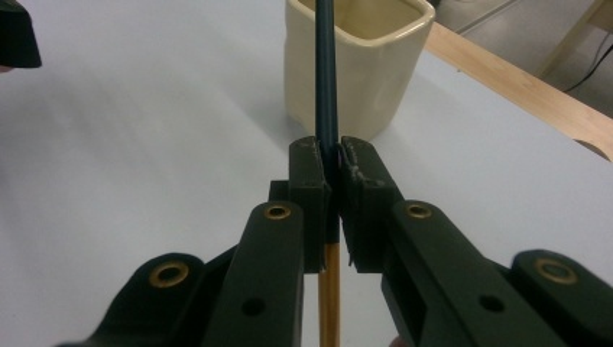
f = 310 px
estimated 3D distance, point (380,184) to point (166,101): 10.6 inches
estimated depth of point (107,75): 12.2 inches
point (513,91) camera range: 14.6 inches
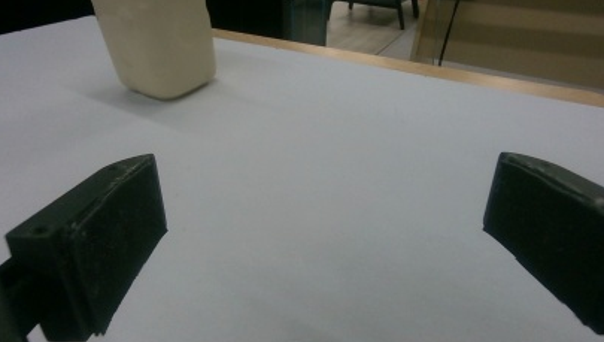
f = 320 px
estimated 3D distance, point (451,217) to the cup at (158,44): 10.6 inches
estimated depth of the cup at (158,44): 11.1 inches
point (545,317) camera range: 5.6 inches
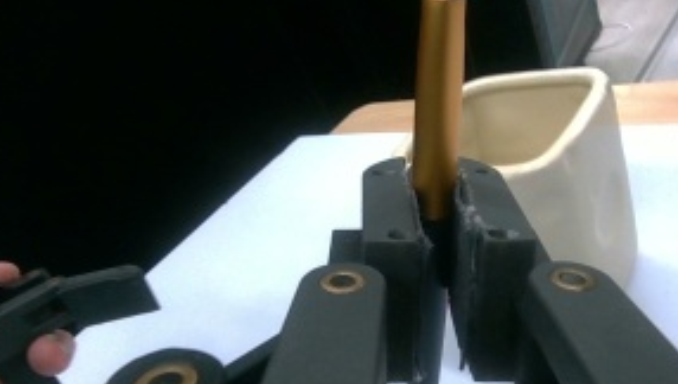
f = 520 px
estimated 3D distance, the gold ferrule at (437,100) to point (174,321): 14.4 inches
estimated depth of point (347,155): 20.6 inches
the gold ferrule at (437,100) camera range: 4.0 inches
